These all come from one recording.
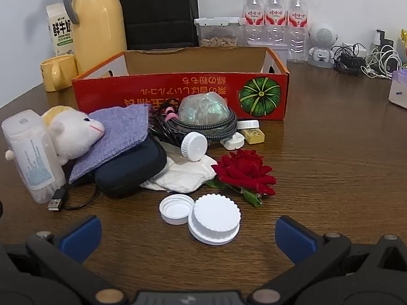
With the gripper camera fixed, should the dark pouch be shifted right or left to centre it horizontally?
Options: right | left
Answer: right
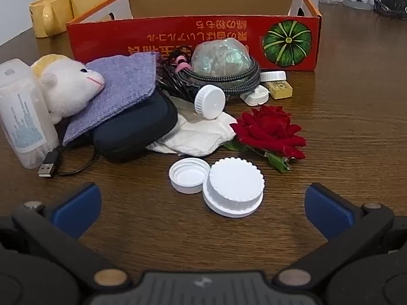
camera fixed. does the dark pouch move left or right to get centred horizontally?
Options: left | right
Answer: right
